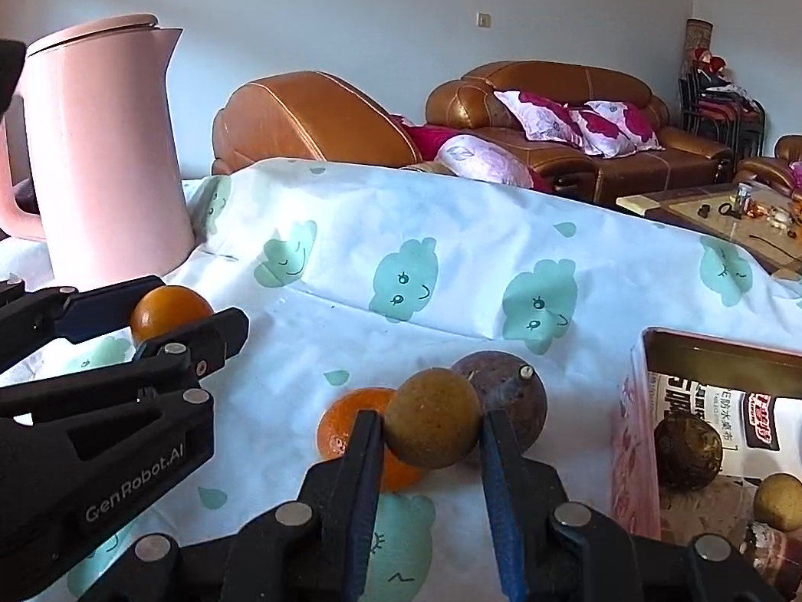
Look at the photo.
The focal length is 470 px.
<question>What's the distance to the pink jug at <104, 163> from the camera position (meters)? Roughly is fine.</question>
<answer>0.28</answer>
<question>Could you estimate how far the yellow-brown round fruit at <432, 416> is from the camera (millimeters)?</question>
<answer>111</answer>
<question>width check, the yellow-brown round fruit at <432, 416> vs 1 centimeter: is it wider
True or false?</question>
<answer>True.</answer>
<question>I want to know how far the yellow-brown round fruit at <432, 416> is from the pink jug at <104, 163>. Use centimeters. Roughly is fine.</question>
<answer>33</answer>
